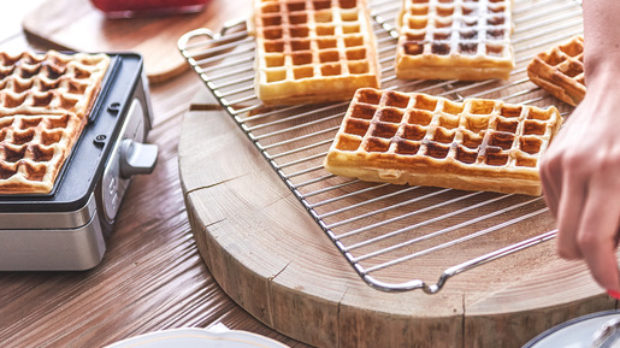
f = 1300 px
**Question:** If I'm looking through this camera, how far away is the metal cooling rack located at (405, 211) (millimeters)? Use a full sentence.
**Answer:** From the lens, the metal cooling rack located at (405, 211) is about 942 millimeters away.

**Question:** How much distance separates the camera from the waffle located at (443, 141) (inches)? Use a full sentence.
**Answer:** In this image, the depth of the waffle located at (443, 141) is roughly 39 inches.

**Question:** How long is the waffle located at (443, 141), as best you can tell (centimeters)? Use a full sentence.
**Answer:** The object referred to as the waffle located at (443, 141) is roughly 16 centimeters long.

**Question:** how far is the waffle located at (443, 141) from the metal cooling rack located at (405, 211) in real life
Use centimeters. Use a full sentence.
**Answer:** The direct distance between the metal cooling rack located at (405, 211) and the waffle located at (443, 141) works out to 8 centimeters.

